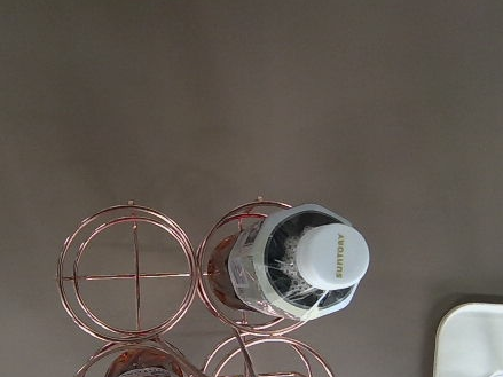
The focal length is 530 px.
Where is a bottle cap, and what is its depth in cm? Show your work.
Pixel: (332, 254)
Opposite edges: (296, 256), (368, 256)
Span in pixels = 368 - 296 = 72 px
Real span ~ 3.5 cm
Depth = focal length * real span / span in pixels = 530 * 3.5 / 72 = 25.8 cm
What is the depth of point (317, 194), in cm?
49.3
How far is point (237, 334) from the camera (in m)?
0.492
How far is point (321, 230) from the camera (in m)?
0.257
